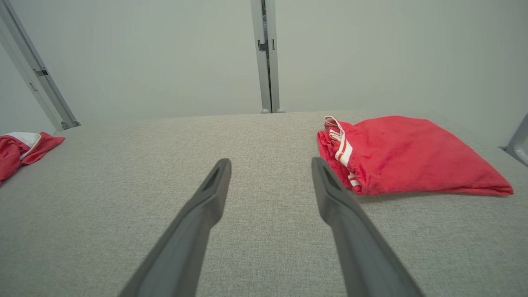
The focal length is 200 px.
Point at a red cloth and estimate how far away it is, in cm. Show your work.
Position in the image: (393, 155)
Edge pixels: (321, 155), (478, 155)
Apparent size = 478 - 321 = 157 px
Physical size ≈ 21.1 cm
Distance from the camera = focal length × physical size / apparent size = 200 × 21.1 / 157 = 26.9 cm
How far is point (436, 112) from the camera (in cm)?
47.7
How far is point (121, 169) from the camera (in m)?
0.345
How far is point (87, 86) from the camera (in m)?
0.902
